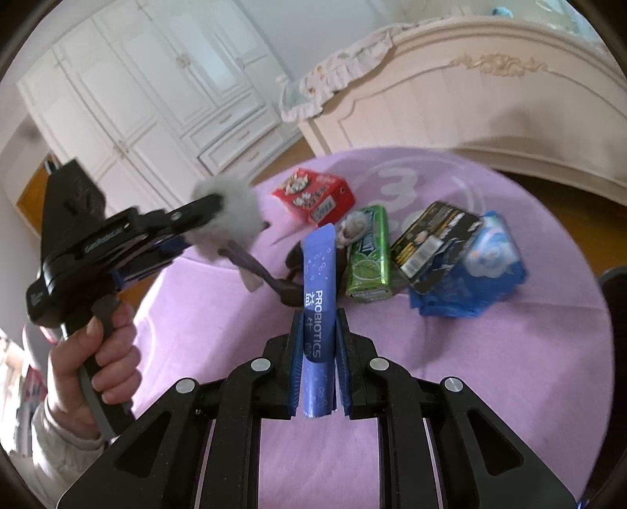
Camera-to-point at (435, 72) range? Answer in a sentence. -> Seen from the camera, the point at (435, 72) lies at a depth of 532 mm.
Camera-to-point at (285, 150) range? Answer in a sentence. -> Along the camera's viewing axis, the point at (285, 150) is 2268 mm out.
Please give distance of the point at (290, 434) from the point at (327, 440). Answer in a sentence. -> The estimated distance from the point at (327, 440) to the point at (290, 434) is 27 mm.
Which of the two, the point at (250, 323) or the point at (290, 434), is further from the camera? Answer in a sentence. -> Between the point at (250, 323) and the point at (290, 434), the greater distance from the camera belongs to the point at (250, 323).
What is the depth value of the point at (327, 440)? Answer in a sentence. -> In camera coordinates, the point at (327, 440) has a depth of 115 mm.
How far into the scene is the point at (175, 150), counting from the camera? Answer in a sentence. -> The range from the camera to the point at (175, 150) is 1595 mm.
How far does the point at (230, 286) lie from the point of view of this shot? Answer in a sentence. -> The distance from the camera to the point at (230, 286) is 257 mm.
